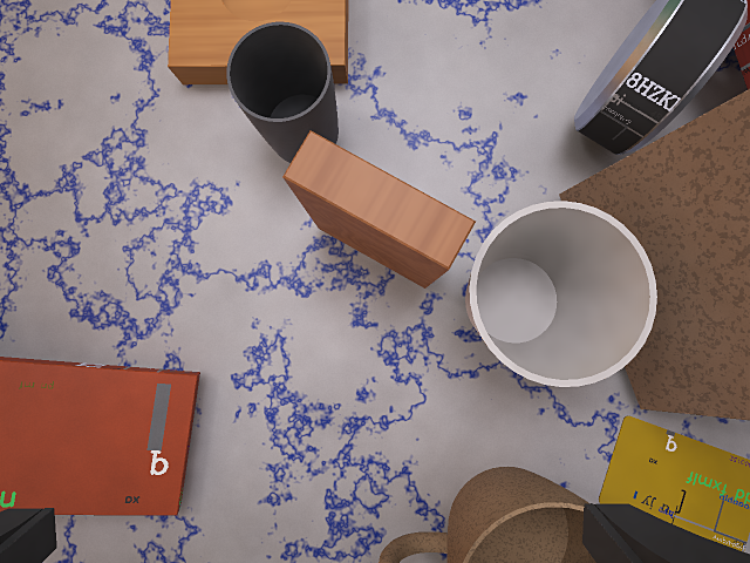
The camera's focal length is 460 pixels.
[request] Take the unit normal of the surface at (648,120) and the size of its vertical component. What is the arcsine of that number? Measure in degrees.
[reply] 27°
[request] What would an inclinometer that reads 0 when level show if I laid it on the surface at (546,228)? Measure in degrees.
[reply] 81°
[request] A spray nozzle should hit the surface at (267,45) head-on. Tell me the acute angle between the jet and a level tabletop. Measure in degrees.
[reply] 1°
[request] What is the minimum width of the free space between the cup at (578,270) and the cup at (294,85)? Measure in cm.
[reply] 10.1 cm
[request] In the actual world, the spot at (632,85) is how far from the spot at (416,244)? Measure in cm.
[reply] 13.6 cm
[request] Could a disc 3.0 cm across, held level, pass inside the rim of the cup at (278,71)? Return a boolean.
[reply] true
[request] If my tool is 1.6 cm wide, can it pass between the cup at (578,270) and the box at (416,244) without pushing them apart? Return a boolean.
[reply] false
